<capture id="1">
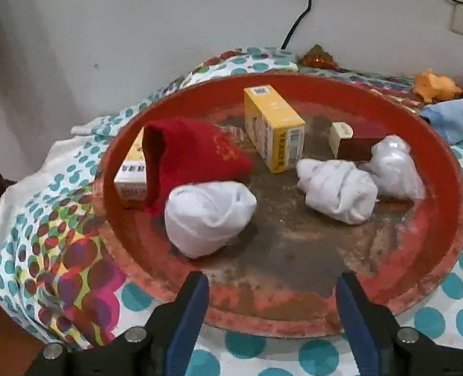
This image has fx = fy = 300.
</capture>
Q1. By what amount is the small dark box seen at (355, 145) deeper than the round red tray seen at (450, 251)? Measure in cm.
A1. 11.6 centimeters

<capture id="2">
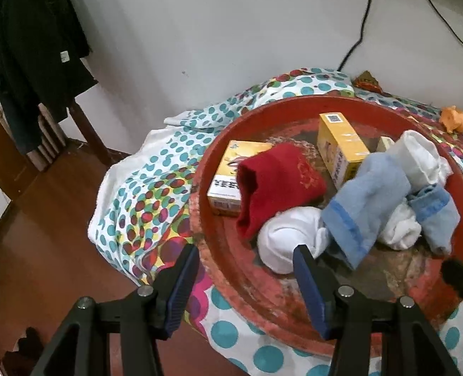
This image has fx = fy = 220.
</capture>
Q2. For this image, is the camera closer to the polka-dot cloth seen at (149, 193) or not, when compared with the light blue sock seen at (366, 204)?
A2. no

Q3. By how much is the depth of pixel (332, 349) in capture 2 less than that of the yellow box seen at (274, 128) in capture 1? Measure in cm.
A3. 14.0 centimeters

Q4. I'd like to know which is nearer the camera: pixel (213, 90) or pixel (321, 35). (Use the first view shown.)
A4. pixel (213, 90)

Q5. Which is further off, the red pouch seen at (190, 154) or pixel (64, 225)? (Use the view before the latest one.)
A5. pixel (64, 225)

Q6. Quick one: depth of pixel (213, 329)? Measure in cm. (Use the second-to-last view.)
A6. 16.9 centimeters

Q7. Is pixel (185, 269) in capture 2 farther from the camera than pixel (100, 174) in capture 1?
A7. no

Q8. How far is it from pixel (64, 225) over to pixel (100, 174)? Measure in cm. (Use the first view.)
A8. 20.9 centimeters

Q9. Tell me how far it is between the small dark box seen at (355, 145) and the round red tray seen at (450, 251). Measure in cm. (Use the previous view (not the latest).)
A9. 14.3 centimeters

